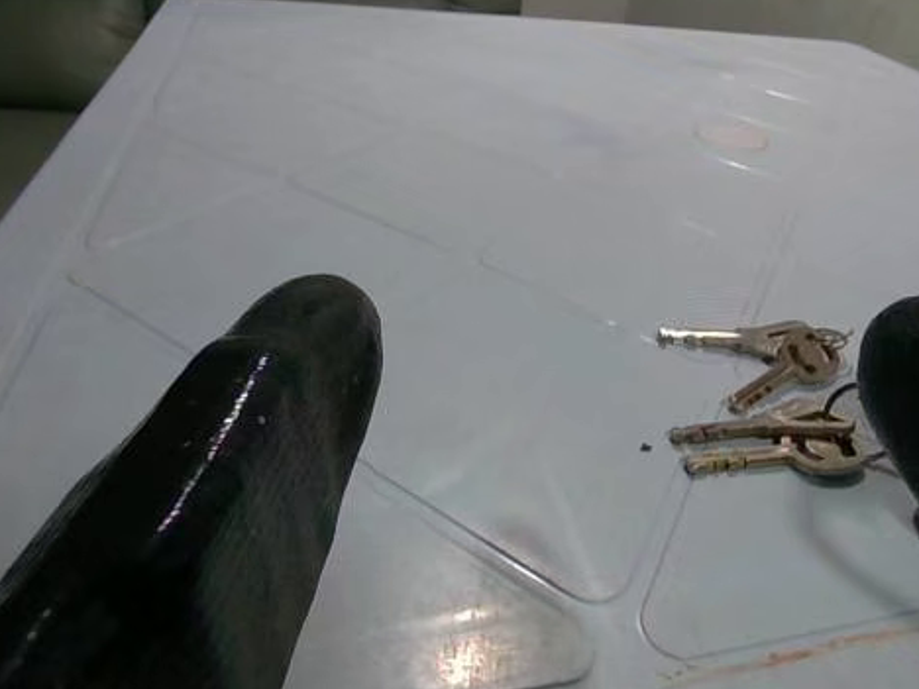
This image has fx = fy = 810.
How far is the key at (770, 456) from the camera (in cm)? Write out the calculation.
Actual span ≈ 5.2 cm
Edge pixels: (686, 456), (864, 456)
Span in the image = 864 - 686 = 178 px
Distance from the camera = focal length × actual span / span in the image = 810 × 5.2 / 178 = 23.7 cm
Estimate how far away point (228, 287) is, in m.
0.279
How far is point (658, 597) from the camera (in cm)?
17.9
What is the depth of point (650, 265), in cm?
33.8
